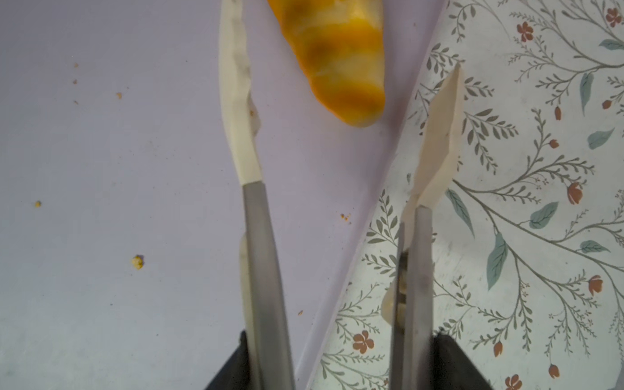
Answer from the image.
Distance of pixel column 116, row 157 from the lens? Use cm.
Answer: 18.2 cm, roughly.
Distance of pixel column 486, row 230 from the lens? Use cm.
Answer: 21.2 cm, roughly.
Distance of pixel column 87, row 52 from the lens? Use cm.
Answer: 17.7 cm, roughly.
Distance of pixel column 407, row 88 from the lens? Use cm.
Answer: 19.8 cm, roughly.
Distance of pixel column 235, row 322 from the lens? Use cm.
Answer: 19.2 cm, roughly.
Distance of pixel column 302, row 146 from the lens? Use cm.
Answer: 19.2 cm, roughly.
